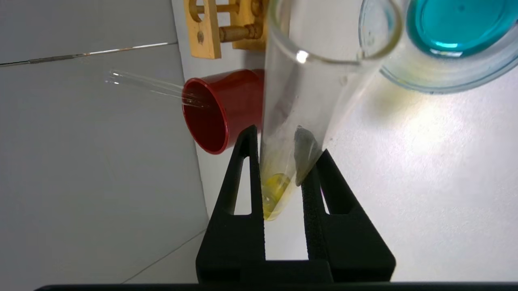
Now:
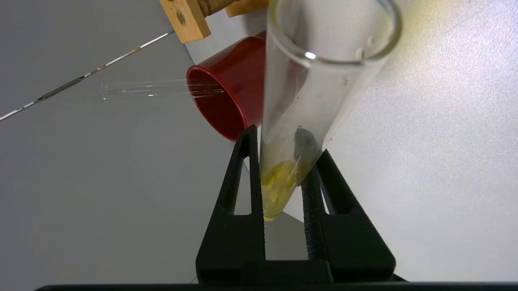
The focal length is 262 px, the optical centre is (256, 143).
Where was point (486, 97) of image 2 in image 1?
[412, 165]
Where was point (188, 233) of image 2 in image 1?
[125, 237]
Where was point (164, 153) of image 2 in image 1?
[129, 150]
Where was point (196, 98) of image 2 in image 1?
[186, 105]
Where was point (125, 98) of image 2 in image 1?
[110, 88]
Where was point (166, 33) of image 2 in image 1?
[165, 43]
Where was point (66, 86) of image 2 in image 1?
[57, 59]
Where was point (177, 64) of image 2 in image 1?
[169, 74]
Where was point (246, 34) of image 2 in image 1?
[243, 66]
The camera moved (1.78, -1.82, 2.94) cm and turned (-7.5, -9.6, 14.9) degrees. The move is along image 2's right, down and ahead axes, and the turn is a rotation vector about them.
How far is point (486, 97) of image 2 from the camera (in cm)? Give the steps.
Same point in image 1: (412, 165)
Lens distortion: small
Corrected for the turn = (412, 165) rotated by (7.5, 9.6, -14.9) degrees = (476, 79)
Shift in y = 79 - 97 = -18 px
Pixels from centre = 79 - 143 = -64 px
Depth = (focal length × move down - pixels from centre × move ahead) / shift = (262 × (-1.82) - (-64) × 2.94) / (-18) = (-476.84 - (-188.16)) / (-18) = -288.68 / (-18) = 16.0 cm
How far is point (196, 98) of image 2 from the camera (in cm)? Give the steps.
Same point in image 1: (186, 105)
Lens distortion: small
Corrected for the turn = (186, 105) rotated by (7.5, 9.6, -14.9) degrees = (218, 85)
Shift in x = 218 - 196 = 22 px
Pixels from centre = 218 - 256 = -38 px
Depth = (focal length × move right - pixels from centre × move ahead) / shift = (262 × 1.78 - (-38) × 2.94) / 22 = (466.36 - (-111.72)) / 22 = 578.08 / 22 = 26.3 cm
